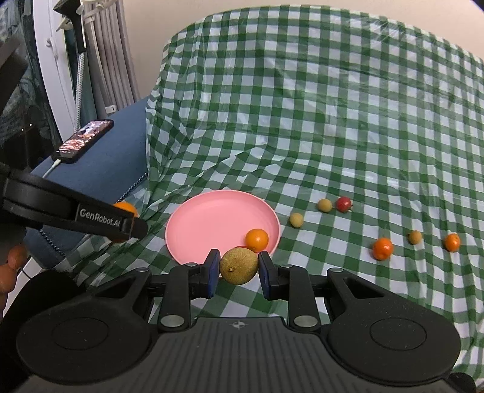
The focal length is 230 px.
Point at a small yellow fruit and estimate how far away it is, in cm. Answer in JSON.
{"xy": [325, 205], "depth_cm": 42.6}
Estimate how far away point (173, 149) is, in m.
0.574
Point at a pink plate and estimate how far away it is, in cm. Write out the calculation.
Location: (210, 220)
Edge pixels: (165, 232), (277, 218)
Apparent size = √((277 - 165)² + (232 - 218)²) = 113 px
Physical size ≈ 19.9 cm
Depth = focal length × physical size / apparent size = 230 × 19.9 / 113 = 40.5 cm
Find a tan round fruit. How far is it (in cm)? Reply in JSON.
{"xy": [239, 264], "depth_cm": 12.7}
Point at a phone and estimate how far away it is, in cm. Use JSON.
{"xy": [69, 152], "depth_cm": 34.0}
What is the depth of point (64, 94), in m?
0.762
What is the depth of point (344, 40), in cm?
46.1
